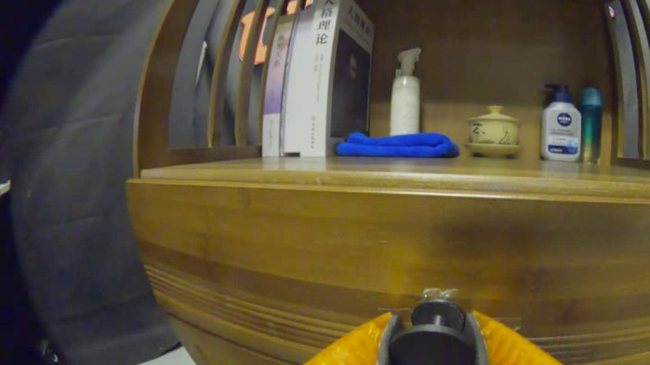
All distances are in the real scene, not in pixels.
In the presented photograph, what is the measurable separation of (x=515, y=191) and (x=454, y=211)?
0.031m

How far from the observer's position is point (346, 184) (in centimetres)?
15.3

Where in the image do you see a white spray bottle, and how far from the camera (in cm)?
[404,93], 42.3 cm

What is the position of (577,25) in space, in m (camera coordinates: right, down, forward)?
(0.390, -0.338, 0.307)

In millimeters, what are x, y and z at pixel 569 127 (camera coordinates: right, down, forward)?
(339, -101, 318)

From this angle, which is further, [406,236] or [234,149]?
[234,149]

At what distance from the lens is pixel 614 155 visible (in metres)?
0.301

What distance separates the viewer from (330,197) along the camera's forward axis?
15.2 cm

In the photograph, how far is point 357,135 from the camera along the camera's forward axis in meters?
0.373

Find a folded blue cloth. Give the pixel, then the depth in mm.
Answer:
[396, 145], 338 mm

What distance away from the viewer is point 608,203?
0.293 feet

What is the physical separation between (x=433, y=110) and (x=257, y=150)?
28.2cm

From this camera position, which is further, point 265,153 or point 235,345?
point 265,153

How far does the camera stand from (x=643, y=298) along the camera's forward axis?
0.247ft

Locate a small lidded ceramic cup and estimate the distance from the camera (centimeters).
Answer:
[493, 130], 34.1 centimeters

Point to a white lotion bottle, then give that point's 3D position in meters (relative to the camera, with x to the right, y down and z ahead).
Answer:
[561,123], at (0.327, -0.109, 0.324)

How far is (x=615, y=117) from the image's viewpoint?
0.294 m

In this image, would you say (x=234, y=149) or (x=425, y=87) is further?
(x=425, y=87)

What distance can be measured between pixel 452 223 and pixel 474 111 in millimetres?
373

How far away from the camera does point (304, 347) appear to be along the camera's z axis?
16.6 centimetres

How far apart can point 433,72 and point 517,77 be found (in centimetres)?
13.9
